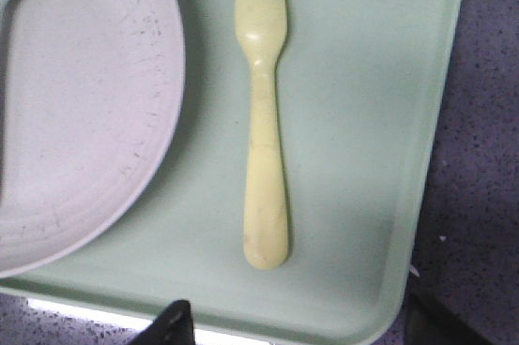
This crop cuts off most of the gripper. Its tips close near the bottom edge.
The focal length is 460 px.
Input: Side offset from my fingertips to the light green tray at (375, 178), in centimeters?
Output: 3.6 cm to the right
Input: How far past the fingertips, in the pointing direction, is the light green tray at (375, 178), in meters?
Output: 0.129 m
